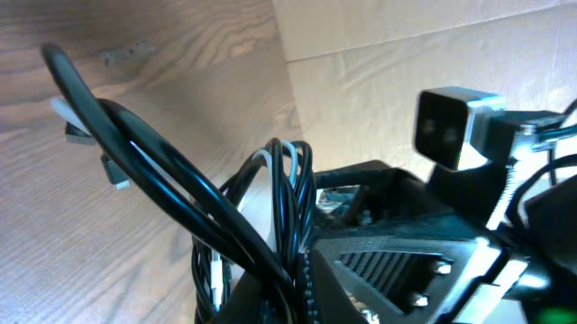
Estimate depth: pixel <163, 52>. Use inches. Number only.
15.6
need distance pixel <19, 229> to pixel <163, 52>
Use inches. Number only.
10.3
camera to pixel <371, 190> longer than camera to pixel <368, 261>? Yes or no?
yes
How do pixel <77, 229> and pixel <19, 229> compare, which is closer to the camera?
pixel <19, 229>
